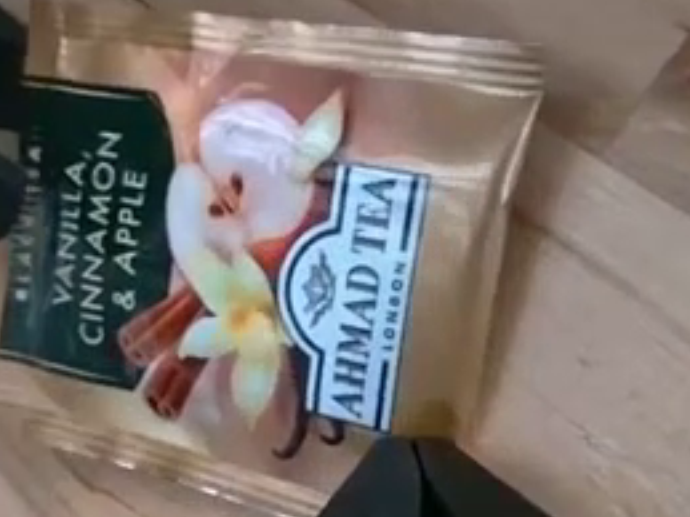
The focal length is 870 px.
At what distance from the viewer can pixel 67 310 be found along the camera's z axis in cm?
12.4

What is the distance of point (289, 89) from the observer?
0.109m

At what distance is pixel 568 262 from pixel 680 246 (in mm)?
12

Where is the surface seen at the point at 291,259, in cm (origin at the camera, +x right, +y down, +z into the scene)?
(-0.7, 0.0, 10.9)

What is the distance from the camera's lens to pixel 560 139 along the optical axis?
102 millimetres

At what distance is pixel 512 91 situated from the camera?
100 millimetres

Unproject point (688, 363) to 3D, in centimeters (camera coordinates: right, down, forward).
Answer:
(3.7, 1.1, 9.1)

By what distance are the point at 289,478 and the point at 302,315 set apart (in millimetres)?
21

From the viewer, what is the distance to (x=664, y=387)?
3.62 inches

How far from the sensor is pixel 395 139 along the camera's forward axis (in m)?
0.104

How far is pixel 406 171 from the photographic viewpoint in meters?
0.104

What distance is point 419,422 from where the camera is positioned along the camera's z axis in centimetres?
10.2

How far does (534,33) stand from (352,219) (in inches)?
1.22

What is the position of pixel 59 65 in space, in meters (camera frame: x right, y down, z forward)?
(-0.041, -0.027, 0.126)

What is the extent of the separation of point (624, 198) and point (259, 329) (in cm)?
4.7

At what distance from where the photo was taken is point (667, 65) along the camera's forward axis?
98mm

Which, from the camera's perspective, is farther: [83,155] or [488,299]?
[83,155]

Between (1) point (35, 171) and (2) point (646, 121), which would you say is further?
(1) point (35, 171)

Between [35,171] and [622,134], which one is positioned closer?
[622,134]

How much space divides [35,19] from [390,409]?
0.078 metres
